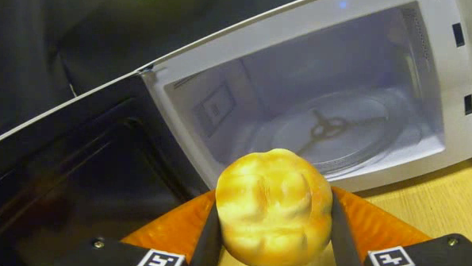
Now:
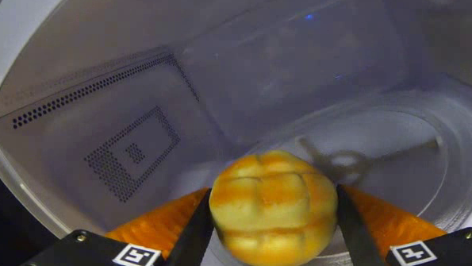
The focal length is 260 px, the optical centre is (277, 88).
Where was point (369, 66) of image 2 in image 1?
[361, 69]
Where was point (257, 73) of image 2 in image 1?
[290, 67]
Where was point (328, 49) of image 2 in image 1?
[336, 57]
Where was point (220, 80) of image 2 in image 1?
[266, 69]
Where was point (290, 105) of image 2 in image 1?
[308, 89]
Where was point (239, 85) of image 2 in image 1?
[278, 73]
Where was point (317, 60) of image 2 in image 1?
[328, 63]
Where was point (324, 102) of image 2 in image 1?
[330, 89]
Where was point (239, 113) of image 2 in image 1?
[275, 91]
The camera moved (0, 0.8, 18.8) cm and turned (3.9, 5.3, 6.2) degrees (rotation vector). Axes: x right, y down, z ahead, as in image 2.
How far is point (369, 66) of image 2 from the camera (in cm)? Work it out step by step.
Same point in image 1: (361, 69)
Lens distortion: too large to triangulate
Estimated depth ≈ 30.2 cm
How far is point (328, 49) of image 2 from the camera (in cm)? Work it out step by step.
Same point in image 1: (336, 57)
Lens distortion: too large to triangulate
Estimated depth ≈ 30.1 cm
